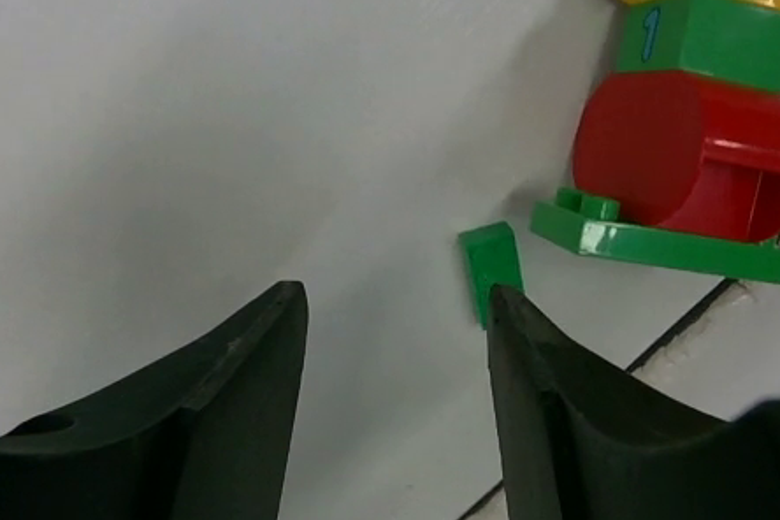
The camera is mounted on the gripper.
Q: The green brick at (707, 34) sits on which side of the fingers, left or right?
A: right
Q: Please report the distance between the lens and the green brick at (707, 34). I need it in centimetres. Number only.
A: 16.4
